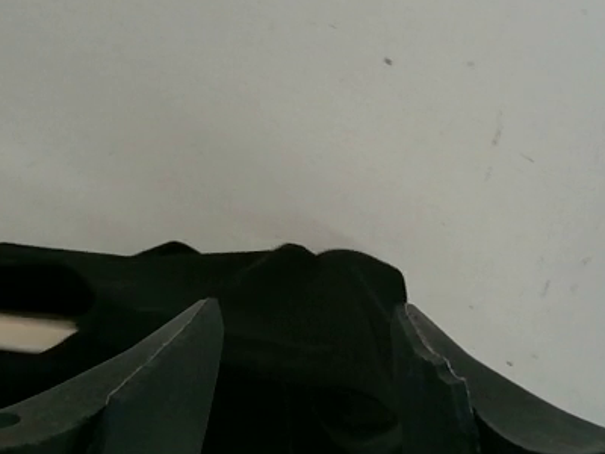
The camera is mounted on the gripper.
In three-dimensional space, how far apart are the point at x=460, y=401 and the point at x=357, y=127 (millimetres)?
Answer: 417 mm
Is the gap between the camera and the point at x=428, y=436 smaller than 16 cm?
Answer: yep
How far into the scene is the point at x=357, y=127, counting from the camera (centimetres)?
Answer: 48.6 cm
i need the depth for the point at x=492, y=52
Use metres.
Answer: 0.518 m
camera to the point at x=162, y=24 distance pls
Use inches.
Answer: 19.5 in
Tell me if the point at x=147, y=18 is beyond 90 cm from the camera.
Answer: nope
